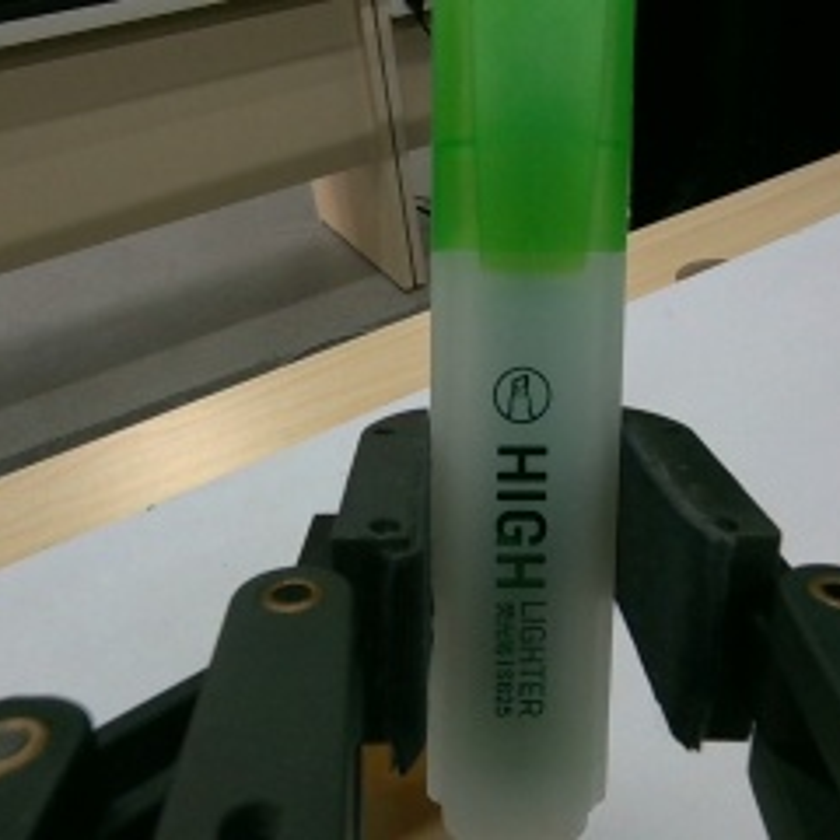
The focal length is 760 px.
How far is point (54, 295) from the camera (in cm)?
209.9
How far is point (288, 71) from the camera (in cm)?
148.4
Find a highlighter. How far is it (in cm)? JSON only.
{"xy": [533, 57], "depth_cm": 7.7}
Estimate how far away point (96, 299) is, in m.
2.049
